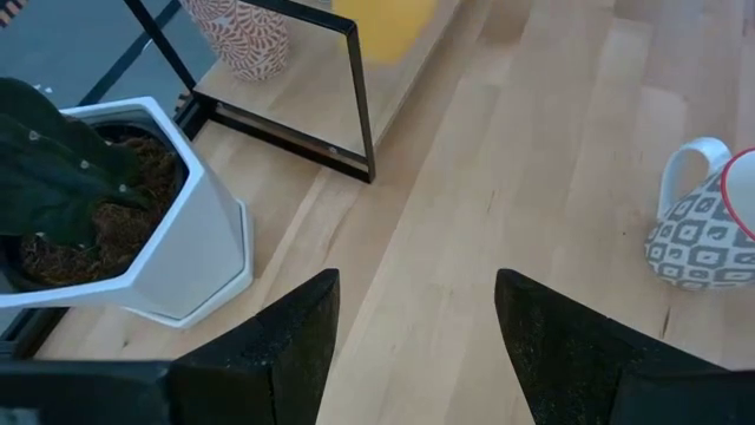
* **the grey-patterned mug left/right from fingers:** 216 millimetres right
